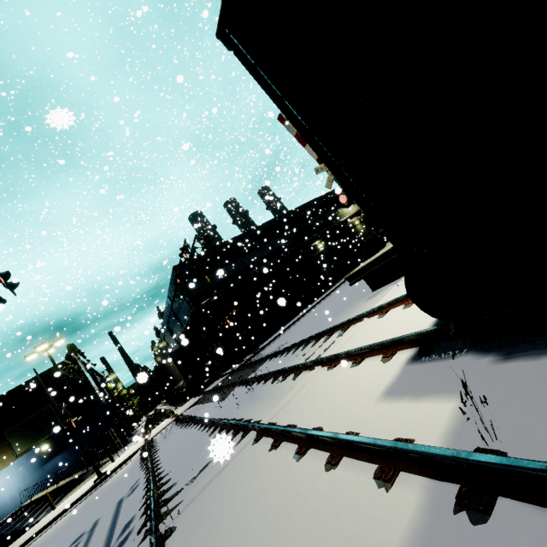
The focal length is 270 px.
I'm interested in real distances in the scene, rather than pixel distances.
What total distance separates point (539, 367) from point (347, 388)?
8.36 ft

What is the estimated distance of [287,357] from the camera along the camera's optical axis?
11227 millimetres

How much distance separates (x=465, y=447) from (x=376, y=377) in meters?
1.99

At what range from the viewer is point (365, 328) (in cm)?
680

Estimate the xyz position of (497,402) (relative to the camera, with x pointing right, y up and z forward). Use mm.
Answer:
(1804, -1041, 2199)

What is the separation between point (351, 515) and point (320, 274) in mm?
31344

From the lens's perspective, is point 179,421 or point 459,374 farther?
point 179,421

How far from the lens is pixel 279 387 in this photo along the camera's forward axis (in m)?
7.66

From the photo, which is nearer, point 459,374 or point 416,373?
point 459,374

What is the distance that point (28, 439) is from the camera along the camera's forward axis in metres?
25.6

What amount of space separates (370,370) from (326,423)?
1118 millimetres

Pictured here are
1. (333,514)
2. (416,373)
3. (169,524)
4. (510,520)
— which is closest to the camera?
(510,520)

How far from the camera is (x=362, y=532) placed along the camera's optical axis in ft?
6.50

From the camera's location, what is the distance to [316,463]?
3105 millimetres

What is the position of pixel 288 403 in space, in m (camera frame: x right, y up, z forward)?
(0.31, -2.67, 5.61)

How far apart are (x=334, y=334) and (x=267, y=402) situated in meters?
3.06

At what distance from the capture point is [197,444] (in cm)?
801

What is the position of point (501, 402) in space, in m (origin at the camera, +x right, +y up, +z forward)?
(1.81, -1.03, 2.18)

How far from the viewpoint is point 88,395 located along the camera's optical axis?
2812cm

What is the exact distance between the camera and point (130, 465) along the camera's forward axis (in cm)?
1477

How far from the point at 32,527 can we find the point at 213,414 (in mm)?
17335

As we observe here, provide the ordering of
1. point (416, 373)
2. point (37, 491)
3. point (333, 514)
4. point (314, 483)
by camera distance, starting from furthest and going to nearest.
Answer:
point (37, 491) > point (416, 373) > point (314, 483) > point (333, 514)
